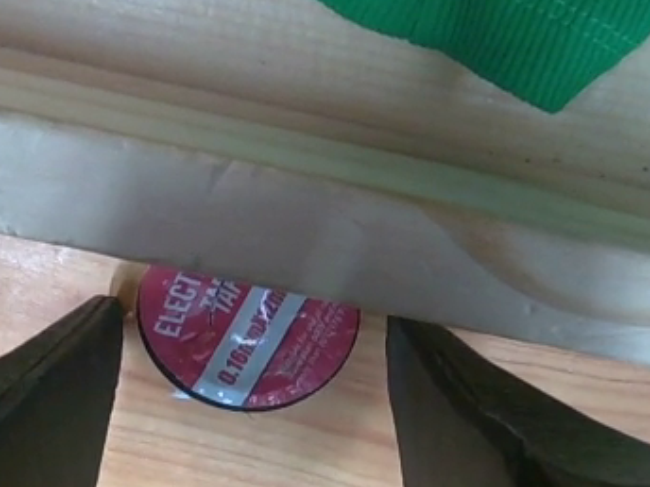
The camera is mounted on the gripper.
whats closer to the camera the surface at (286, 414) or the surface at (261, 306)
Tell me briefly. -> The surface at (261, 306), I think.
The surface at (244, 357) — depth? Tell me briefly. -> Looks like 5.5 inches.
What's the range from the camera to the surface at (539, 404)? Tell me briefly. -> Looks like 3.7 inches.
Give me the range from the camera to the surface at (273, 314). Tell me briefly. -> The camera is 5.4 inches from the surface at (273, 314).
Camera distance of the surface at (335, 450)? Tell me briefly. -> The depth is 6.5 inches.
distance from camera to the surface at (607, 225)? Tell me briefly. -> About 3.9 inches from the camera.
